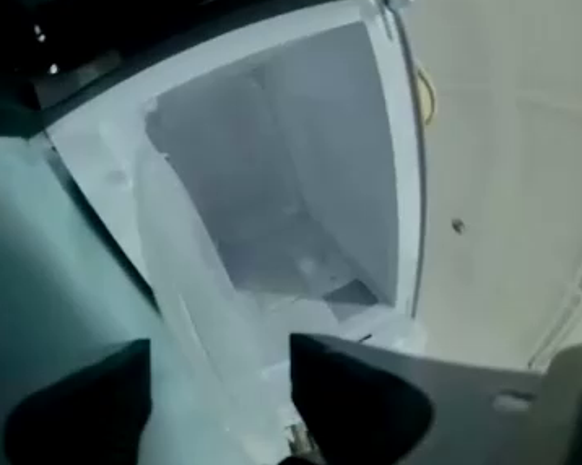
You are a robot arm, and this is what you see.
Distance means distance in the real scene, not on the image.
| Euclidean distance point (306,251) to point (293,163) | 15.7 centimeters |
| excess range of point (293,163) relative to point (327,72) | 23.9 centimeters |
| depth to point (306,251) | 41.1 centimeters |
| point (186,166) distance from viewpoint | 37.7 centimeters |
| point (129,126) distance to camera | 11.2 centimeters |
